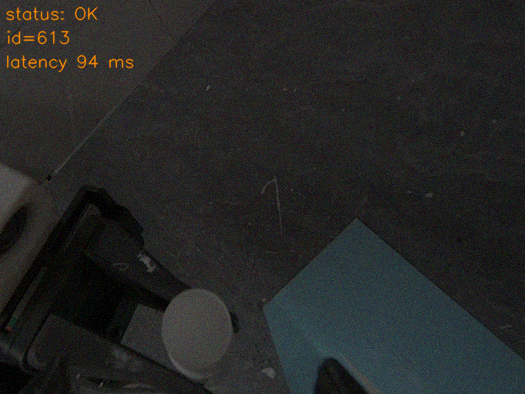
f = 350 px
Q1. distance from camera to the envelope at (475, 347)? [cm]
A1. 31.2 cm.

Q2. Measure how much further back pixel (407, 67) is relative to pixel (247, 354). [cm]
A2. Roughly 7.7 cm farther from the camera.

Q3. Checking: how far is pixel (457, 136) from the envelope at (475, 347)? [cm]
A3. It's about 18.2 cm.

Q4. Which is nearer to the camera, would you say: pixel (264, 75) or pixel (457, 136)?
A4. pixel (457, 136)

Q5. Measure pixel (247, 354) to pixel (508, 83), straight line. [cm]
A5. My estimate is 35.7 cm.

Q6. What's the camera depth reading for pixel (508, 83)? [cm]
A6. 39.1 cm or so.

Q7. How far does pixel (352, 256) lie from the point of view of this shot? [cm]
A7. The camera is 36.6 cm from pixel (352, 256).

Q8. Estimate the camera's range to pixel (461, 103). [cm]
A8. Its depth is about 39.8 cm.

